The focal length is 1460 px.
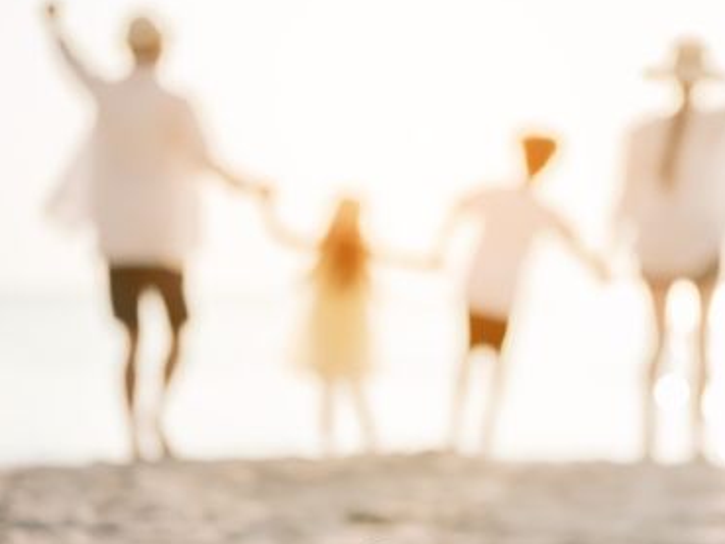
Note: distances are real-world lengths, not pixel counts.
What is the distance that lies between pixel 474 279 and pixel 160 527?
3091mm

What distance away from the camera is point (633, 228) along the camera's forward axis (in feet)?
24.8

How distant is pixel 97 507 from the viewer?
5785mm

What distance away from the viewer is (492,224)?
315 inches

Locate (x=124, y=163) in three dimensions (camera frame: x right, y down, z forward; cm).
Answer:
(-115, -53, 728)

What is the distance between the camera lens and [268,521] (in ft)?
18.3

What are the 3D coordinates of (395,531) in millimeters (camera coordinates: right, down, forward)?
(123, 957, 5393)

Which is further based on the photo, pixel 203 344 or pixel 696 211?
pixel 203 344

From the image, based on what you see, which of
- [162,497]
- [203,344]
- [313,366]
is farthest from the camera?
[203,344]

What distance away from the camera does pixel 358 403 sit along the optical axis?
9032mm

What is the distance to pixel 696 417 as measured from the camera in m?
7.72

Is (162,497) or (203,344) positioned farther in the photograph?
(203,344)

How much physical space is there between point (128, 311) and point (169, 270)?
0.29 m

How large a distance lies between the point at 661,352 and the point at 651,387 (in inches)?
10.6

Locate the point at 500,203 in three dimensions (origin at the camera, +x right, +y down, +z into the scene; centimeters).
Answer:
(75, -38, 801)

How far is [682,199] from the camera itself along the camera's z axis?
24.4 ft

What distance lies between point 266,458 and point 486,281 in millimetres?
1540

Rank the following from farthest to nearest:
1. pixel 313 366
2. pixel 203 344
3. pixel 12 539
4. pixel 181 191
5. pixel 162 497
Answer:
pixel 203 344 → pixel 313 366 → pixel 181 191 → pixel 162 497 → pixel 12 539

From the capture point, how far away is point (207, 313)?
170 ft

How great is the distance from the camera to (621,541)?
5.10 metres

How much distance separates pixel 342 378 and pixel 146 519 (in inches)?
137

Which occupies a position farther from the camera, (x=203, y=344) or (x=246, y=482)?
(x=203, y=344)

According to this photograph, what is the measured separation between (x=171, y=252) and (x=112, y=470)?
114cm
